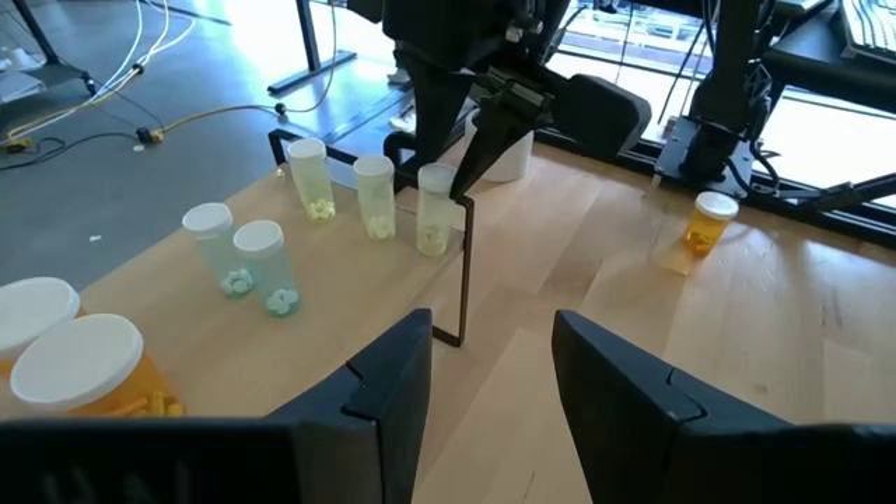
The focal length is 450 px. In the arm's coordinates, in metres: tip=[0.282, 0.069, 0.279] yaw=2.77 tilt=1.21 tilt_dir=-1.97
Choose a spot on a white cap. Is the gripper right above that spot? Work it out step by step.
White cap: at (79, 361)
Going straight down, the gripper lands: below the picture
Error right in the picture ≈ -0.165 m
Error up in the picture ≈ 0.047 m
Picture right, in the arm's axes = (cos(yaw), sin(yaw)) = (cos(2.77), sin(2.77)) = (-0.932, 0.363)
Picture up, in the arm's axes = (-sin(yaw), cos(yaw)) = (-0.363, -0.932)
Move = error right × picture right + error up × picture up = -0.165 × (-0.932, 0.363) + 0.047 × (-0.363, -0.932) = (0.137, -0.104) m
Goal = tip + move = (0.282, 0.069) + (0.137, -0.104) = (0.419, -0.035) m
Length of the move = √(0.137² + (-0.104)²) = 0.172 m
Lined up (within 0.02 m)? 0.172 ≥ 0.02, so no
